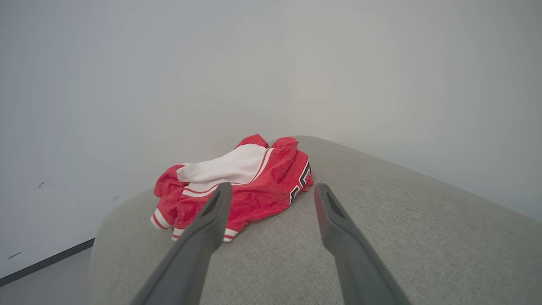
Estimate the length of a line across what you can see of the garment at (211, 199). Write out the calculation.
Real size: about 23.9 cm
Edges: (152, 222), (308, 162)
Apparent size = sqrt((308 - 152)^2 + (222 - 162)^2) = 167 px
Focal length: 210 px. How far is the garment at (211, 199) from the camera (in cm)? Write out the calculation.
Distance = focal length * real size / apparent size = 210 * 23.9 / 167 = 30.1 cm
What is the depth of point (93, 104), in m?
0.609
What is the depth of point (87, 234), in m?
0.707
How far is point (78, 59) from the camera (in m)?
0.553
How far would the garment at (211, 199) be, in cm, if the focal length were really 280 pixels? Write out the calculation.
Distance = focal length * real size / apparent size = 280 * 23.9 / 167 = 40.1 cm
